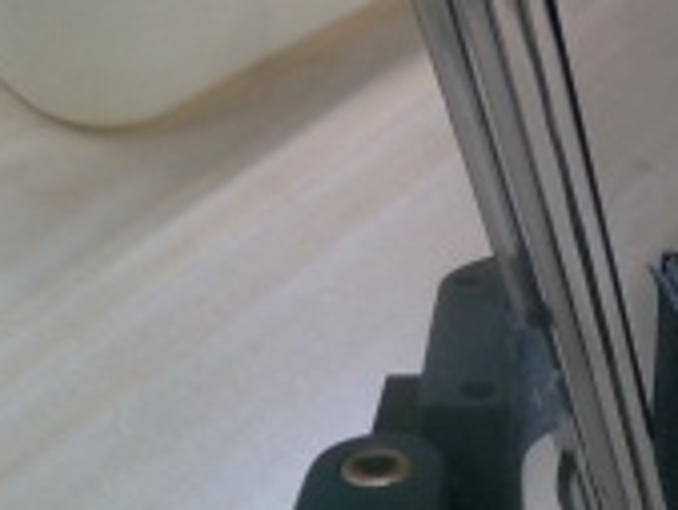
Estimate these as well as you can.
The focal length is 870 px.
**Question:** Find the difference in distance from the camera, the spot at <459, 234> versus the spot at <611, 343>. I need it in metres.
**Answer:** 0.140 m

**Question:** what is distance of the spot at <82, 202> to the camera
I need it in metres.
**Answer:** 0.224 m

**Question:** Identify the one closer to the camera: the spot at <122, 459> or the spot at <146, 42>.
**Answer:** the spot at <122, 459>

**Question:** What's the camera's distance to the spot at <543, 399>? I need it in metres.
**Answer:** 0.087 m

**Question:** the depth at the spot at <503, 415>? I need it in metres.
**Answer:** 0.074 m

